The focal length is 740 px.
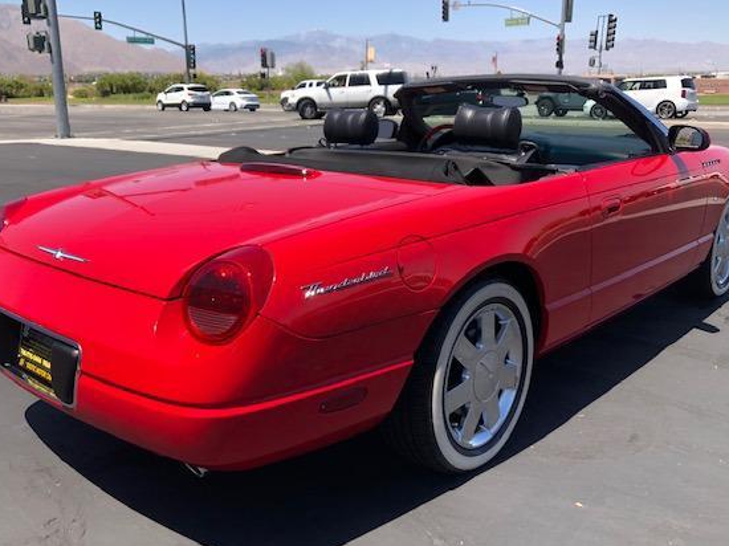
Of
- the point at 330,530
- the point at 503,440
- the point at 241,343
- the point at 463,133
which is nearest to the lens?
the point at 241,343

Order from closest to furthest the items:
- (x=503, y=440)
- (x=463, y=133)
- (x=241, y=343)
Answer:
(x=241, y=343), (x=503, y=440), (x=463, y=133)

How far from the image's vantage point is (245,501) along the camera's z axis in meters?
2.61

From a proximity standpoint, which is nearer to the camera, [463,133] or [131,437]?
[131,437]

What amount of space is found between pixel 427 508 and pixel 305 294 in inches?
38.5

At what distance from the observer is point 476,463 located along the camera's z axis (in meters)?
2.80

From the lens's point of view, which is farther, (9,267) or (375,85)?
(375,85)

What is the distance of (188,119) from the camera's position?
31.6 metres

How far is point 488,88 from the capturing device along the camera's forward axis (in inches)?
158

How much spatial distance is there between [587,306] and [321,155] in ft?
4.73

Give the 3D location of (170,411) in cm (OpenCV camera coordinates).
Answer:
(-54, 39, 205)

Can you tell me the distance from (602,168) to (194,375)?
219cm

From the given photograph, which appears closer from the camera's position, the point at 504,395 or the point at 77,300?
the point at 77,300

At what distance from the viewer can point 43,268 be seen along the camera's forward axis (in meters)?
2.51

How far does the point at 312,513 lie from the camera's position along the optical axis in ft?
8.35

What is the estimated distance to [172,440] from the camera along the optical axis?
207 cm

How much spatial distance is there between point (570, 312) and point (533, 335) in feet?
0.70

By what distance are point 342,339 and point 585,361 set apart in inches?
85.4

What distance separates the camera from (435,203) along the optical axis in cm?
259

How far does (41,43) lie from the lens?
19610 mm

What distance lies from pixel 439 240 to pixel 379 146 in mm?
1906

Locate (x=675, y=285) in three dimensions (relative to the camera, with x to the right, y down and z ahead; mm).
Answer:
(2108, 85, 5058)

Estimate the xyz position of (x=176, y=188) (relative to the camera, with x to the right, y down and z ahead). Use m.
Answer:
(-0.77, -0.34, 3.01)
